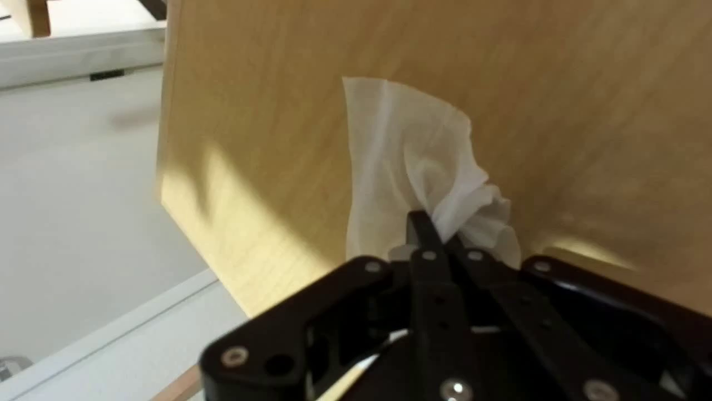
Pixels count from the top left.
1. I want to know how far point (694, 284) is from the camera. (Unit: mm) Roughly is fine. Return JSON.
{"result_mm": 126}
2. I'd like to know which is nearer the camera: point (642, 185) or the table at (261, 100). Return JSON.
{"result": "point (642, 185)"}
3. Need depth of point (593, 175) from the camera. (Unit: mm) Roughly is fine. Return JSON.
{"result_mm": 133}
4. If I drew a straight line from point (694, 284) to the table at (261, 100), how long would it be in mm? Roughly is fine. Return JSON.
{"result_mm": 205}
5. depth of point (133, 386)
(Unit: mm) Roughly is fine. Return JSON.
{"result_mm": 866}
